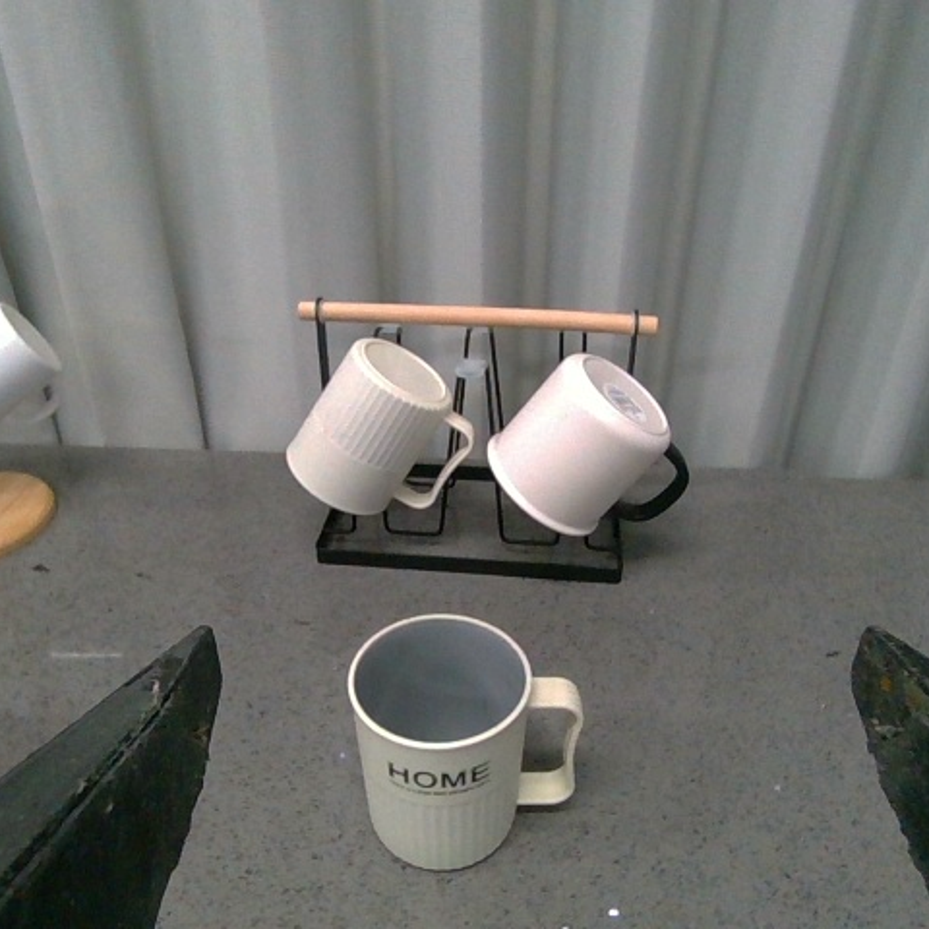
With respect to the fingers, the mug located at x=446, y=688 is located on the left.
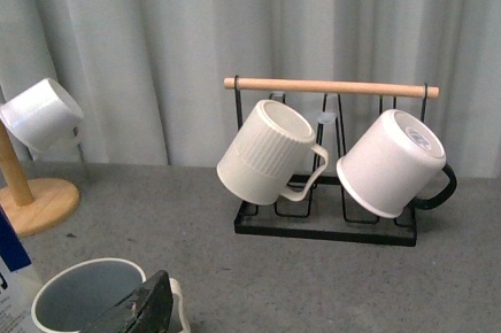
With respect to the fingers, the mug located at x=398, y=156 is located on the right.
